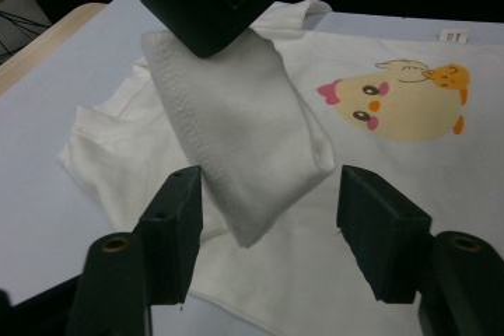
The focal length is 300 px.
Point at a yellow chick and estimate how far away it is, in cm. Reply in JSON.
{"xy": [401, 105], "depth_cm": 23.7}
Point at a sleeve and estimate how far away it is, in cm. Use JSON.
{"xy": [245, 140], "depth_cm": 10.6}
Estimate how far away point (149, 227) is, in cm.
6.8
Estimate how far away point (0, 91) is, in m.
0.364
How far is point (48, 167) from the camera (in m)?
0.258
